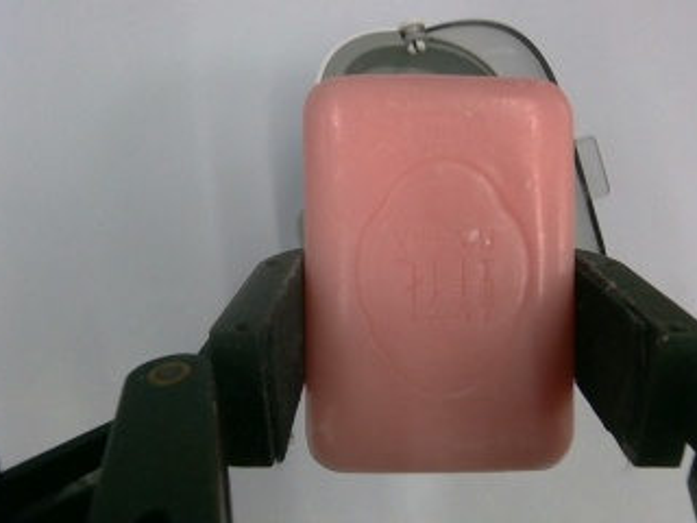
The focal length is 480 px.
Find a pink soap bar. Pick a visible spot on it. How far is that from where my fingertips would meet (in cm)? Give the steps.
Where the fingertips would meet: pixel (435, 288), depth: about 11.2 cm
Pink soap bar: pixel (441, 175), depth: about 8.6 cm
Ahead = object depth - fingertip depth = 8.6 - 11.2 = -2.6 cm
Right of the fingertips: about -0.1 cm
Down from the fingertips: about -2.2 cm
Distance = sqrt(ahead^2 + right^2 + down^2) = sqrt((-2.6)^2 + (-0.1)^2 + (-2.2)^2) = 3.4 cm
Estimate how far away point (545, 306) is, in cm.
8.7
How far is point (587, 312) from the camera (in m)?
0.09
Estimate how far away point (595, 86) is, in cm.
23.4
